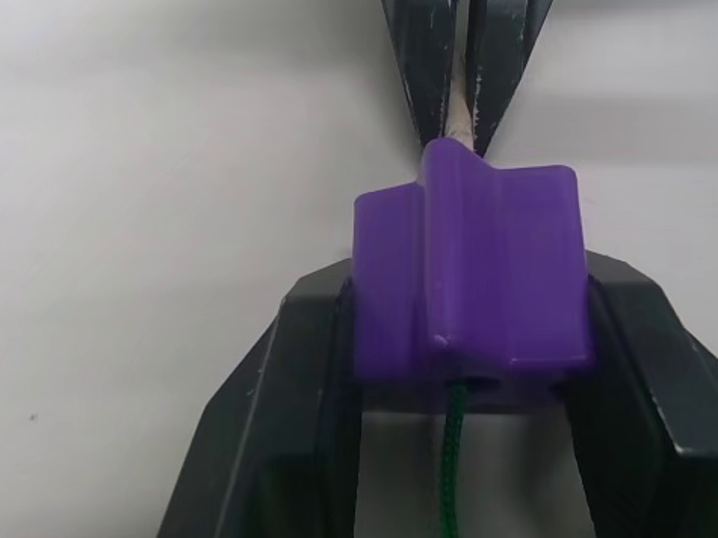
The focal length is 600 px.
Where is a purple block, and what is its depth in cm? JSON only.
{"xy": [467, 265], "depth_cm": 7.1}
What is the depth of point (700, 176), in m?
0.12
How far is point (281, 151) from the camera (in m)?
0.12
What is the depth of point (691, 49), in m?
0.14
